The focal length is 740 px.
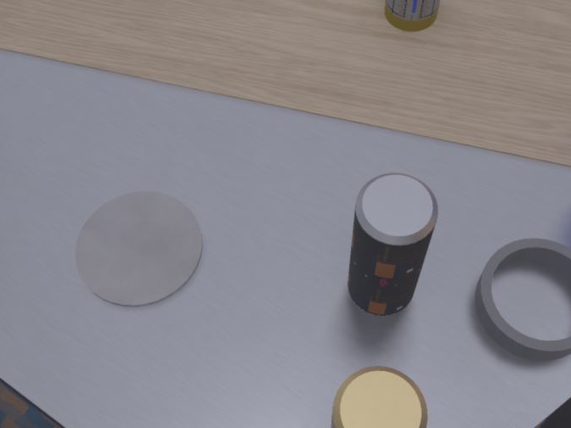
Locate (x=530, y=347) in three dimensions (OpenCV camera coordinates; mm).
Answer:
(179, 98, 535)

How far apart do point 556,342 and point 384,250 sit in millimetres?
166

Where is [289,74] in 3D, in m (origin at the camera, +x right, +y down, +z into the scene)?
(0.004, -0.131, 0.691)

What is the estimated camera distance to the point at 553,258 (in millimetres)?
581

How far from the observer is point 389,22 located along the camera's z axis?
0.717m

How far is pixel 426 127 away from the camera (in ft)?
2.156

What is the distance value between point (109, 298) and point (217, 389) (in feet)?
0.375

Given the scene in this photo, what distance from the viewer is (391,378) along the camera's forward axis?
16.42 inches

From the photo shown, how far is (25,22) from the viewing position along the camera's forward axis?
733 mm

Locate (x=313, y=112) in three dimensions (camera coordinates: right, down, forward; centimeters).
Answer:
(2.5, -9.2, 66.9)

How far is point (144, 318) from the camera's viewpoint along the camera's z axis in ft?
1.910

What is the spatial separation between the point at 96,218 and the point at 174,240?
0.071 metres

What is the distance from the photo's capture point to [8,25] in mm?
732

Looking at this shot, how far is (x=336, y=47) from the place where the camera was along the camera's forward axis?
2.311 feet

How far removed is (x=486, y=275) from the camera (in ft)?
1.849
